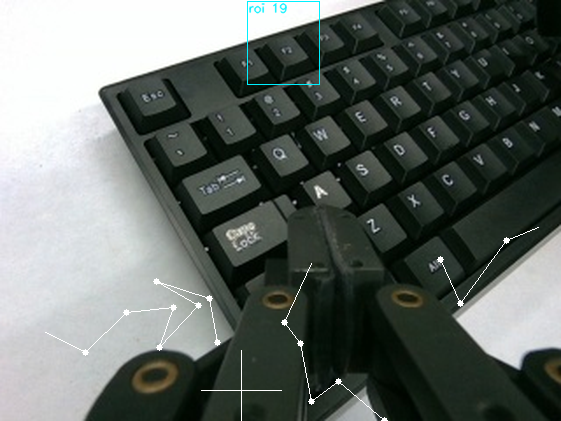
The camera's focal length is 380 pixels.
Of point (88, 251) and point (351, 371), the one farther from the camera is point (88, 251).
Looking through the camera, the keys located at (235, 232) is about 11.6 centimetres away.
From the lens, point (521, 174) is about 15.2 centimetres away.
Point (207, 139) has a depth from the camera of 13.3 centimetres.
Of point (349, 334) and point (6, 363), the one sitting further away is point (6, 363).
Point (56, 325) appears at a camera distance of 11.4 centimetres.
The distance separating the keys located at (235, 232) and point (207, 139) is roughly 3.8 centimetres.
